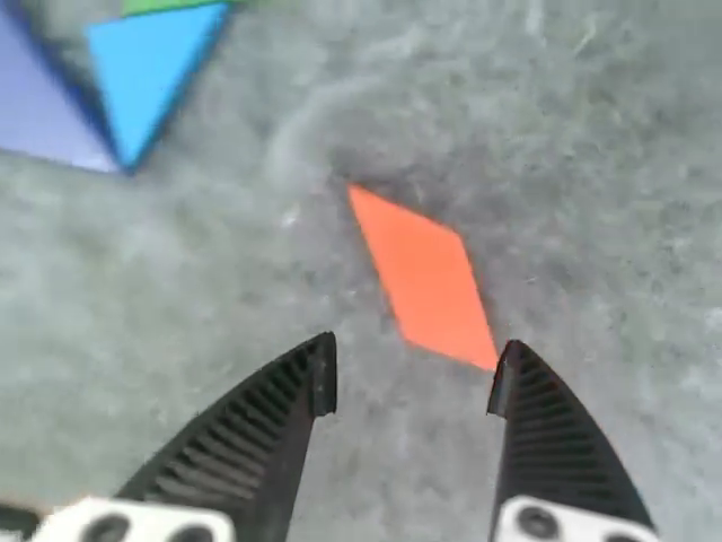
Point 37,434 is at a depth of 16.9 centimetres.
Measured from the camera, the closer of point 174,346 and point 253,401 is point 253,401.
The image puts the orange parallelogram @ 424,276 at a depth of 16.1 centimetres.
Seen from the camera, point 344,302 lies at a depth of 16.3 centimetres.
